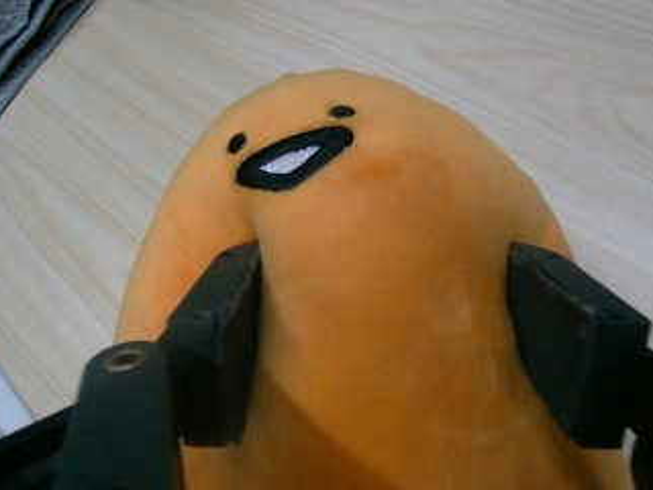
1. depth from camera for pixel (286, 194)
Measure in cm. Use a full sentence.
The distance from the camera to pixel (286, 194) is 9.6 centimeters.
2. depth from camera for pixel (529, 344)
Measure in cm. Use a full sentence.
The distance from the camera to pixel (529, 344) is 8.4 centimeters.
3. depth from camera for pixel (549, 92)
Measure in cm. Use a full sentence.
The distance from the camera to pixel (549, 92) is 19.7 centimeters.
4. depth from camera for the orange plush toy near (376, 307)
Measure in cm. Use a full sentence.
The distance from the camera to the orange plush toy near (376, 307) is 8.3 centimeters.
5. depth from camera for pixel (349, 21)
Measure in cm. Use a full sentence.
The distance from the camera to pixel (349, 21) is 24.6 centimeters.
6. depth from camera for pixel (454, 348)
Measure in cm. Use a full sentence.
The distance from the camera to pixel (454, 348) is 8.4 centimeters.
